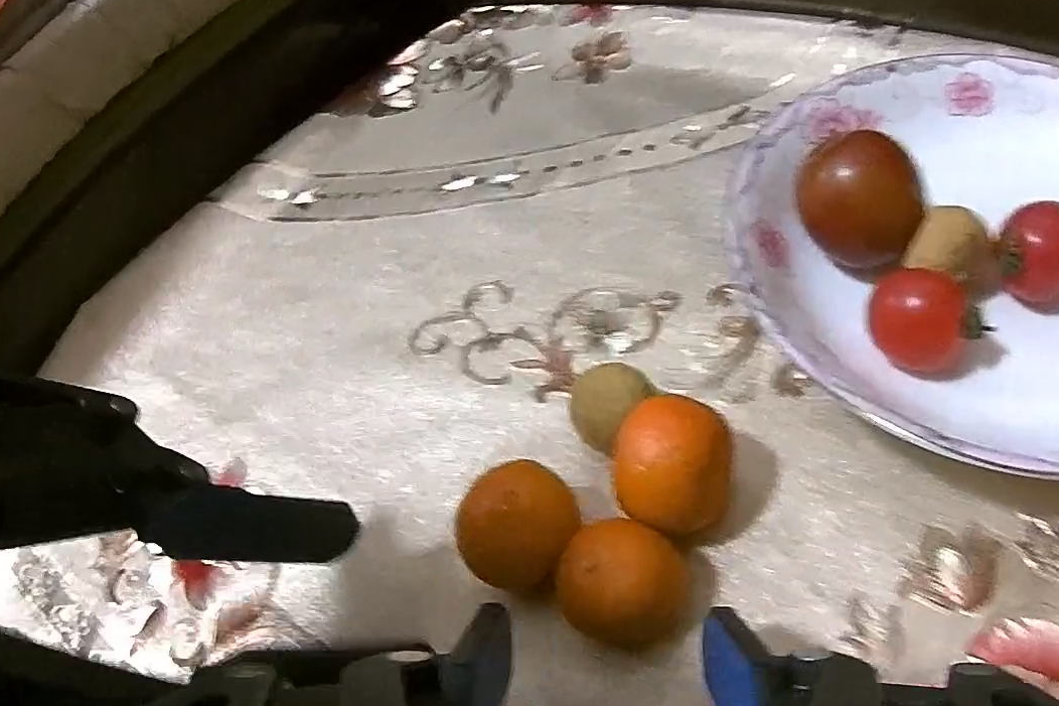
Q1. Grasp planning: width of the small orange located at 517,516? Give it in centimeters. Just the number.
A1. 2.8

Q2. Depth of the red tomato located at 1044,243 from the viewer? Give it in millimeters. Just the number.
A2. 178

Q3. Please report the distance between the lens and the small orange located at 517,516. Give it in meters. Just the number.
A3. 0.180

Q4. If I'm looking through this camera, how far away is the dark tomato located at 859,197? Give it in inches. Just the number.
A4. 7.6

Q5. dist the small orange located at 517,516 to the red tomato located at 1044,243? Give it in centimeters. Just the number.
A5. 16.2

